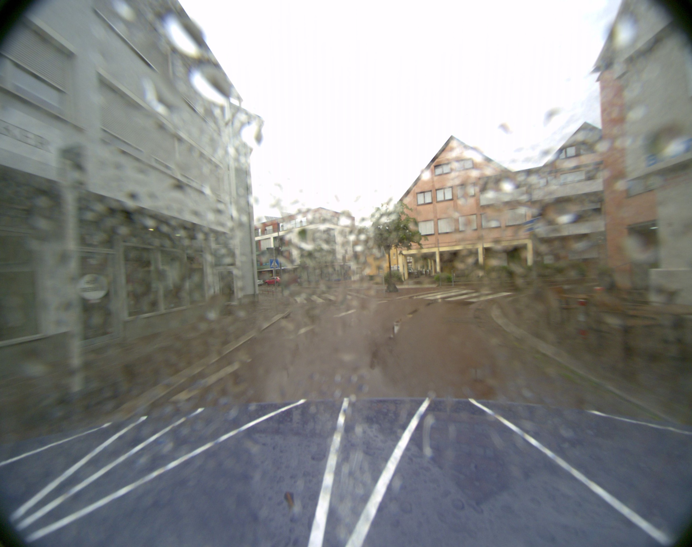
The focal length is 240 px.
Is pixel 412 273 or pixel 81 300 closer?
pixel 81 300

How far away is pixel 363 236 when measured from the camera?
16.7m

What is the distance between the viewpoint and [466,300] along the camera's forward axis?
11653mm

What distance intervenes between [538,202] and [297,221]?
37.5 meters

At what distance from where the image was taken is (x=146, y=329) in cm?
691

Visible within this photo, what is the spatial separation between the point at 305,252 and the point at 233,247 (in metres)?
23.8

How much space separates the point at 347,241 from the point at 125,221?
38.9 meters

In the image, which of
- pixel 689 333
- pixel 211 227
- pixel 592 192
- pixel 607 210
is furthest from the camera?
pixel 592 192

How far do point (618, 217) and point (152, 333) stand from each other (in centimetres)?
1929

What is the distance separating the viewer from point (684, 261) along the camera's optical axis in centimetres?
544

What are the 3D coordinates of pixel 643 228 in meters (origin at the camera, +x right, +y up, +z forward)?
(12.57, 2.03, 10.31)

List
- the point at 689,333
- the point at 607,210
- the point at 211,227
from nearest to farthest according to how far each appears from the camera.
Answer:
the point at 689,333
the point at 211,227
the point at 607,210

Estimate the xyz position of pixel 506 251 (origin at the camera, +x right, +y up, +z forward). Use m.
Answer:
(16.62, 2.51, 25.34)

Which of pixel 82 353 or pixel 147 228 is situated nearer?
pixel 82 353

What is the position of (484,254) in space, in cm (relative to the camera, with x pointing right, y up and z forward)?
(1477, 229, 2619)

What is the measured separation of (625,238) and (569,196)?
50.7 ft

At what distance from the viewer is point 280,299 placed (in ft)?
59.8

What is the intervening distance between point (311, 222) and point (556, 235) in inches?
1262

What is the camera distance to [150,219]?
647cm

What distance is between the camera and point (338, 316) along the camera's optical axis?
9.74 metres

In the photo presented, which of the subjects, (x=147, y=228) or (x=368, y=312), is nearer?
(x=147, y=228)

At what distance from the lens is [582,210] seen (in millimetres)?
25827

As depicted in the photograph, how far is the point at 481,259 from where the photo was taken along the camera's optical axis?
24.0 m
